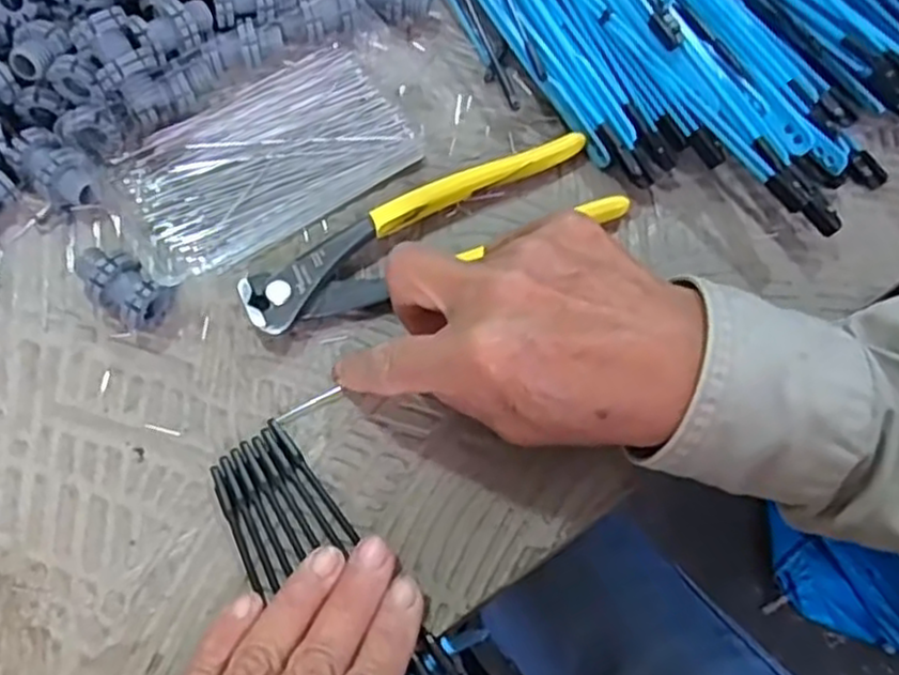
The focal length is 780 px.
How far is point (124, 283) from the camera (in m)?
0.303
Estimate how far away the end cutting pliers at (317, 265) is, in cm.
33.3
